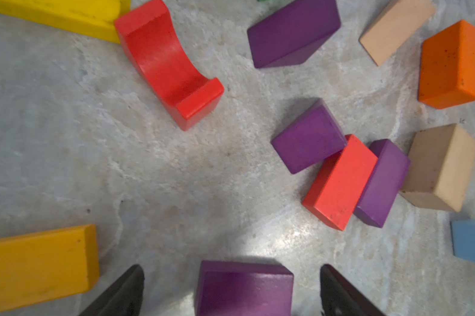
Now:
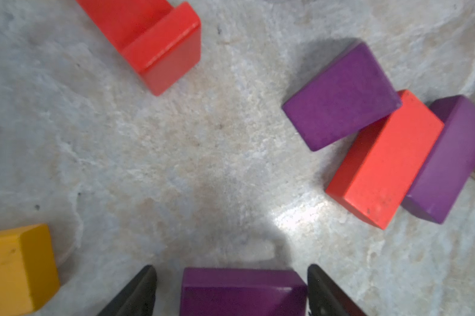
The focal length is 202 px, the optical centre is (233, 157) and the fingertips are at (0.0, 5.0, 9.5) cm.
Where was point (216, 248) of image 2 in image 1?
[222, 246]
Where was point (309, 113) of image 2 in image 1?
[289, 147]
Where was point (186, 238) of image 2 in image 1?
[201, 238]
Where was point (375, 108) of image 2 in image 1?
[331, 146]
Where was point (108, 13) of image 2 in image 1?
[161, 79]
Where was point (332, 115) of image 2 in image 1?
[305, 149]
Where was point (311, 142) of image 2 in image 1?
[291, 167]
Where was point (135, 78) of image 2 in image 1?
[169, 117]
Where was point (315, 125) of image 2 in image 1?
[293, 156]
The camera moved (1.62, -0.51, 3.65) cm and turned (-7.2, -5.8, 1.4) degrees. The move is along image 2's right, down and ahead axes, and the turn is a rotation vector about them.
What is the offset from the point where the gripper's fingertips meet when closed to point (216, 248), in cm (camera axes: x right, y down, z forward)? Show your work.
In image 1: (222, 246)
Lens distortion: small
Corrected for the turn = (222, 246) rotated by (7.2, 5.8, -1.4) degrees = (244, 217)
Shift in y = 217 − 248 = -31 px
Pixels from centre = 217 − 157 = 60 px
Depth = (focal length × move down − pixels from centre × move ahead) / shift = (202 × (-0.51) − 60 × 3.65) / (-31) = (-103.02 − 219) / (-31) = -322.02 / (-31) = 10.4 cm
Right of the camera ≈ -0.9 cm
Down from the camera ≈ 4.4 cm
Offset = (right, down, depth) − fingertips = (-0.9, 4.4, 10.4) − (0.0, 5.0, 9.5) = (-0.9, -0.6, 0.9) cm
If I closed now, would that point be between the fingertips? maybe
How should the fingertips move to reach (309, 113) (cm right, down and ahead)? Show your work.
In image 1: (289, 147)
Lens distortion: small
Corrected for the turn = (289, 147) rotated by (7.2, 5.8, -1.4) degrees = (312, 119)
Shift in y = 119 − 113 = 6 px, too small to triangulate
Estimated depth ≈ 9.7 cm
Right of the camera ≈ 3.7 cm
Down from the camera ≈ -1.9 cm
Offset = (right, down, depth) − fingertips = (3.7, -1.9, 9.7) − (0.0, 5.0, 9.5) = (3.7, -6.9, 0.2) cm
If I closed now, would that point be between the fingertips? no
